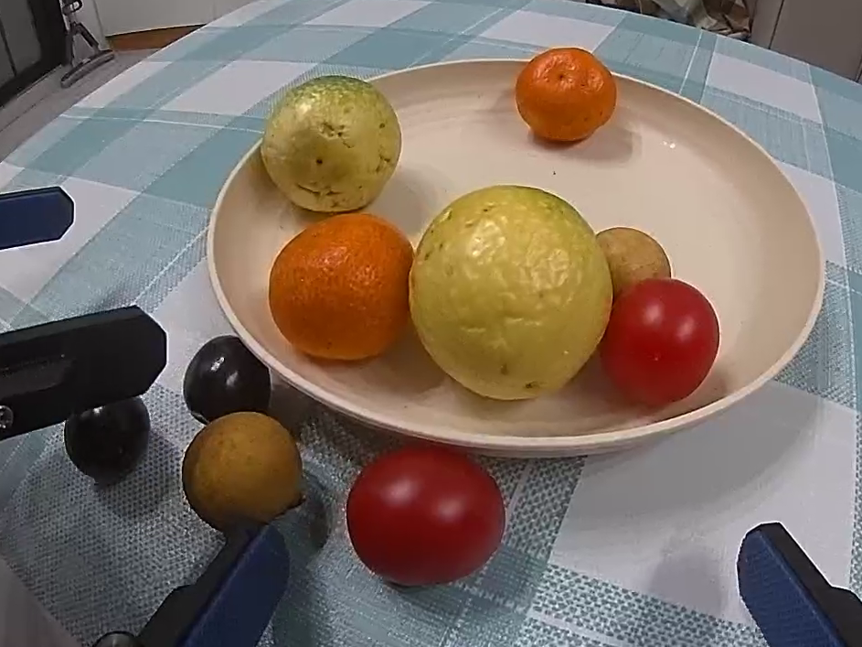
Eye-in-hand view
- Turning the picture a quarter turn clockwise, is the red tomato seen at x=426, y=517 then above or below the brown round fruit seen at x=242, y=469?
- Below.
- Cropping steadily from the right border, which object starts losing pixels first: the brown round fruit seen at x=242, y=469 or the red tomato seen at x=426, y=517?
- The red tomato.
